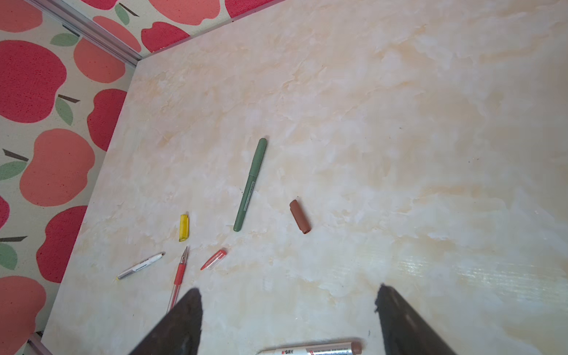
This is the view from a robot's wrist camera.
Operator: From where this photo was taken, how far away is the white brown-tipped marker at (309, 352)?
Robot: 273mm
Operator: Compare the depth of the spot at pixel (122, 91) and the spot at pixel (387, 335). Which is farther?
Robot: the spot at pixel (122, 91)
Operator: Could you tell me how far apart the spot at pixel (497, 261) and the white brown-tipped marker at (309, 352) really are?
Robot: 201mm
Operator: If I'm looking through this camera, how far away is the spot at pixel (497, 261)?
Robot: 218mm
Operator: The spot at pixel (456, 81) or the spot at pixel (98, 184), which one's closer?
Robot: the spot at pixel (456, 81)
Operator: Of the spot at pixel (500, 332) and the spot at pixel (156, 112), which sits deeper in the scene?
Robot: the spot at pixel (156, 112)
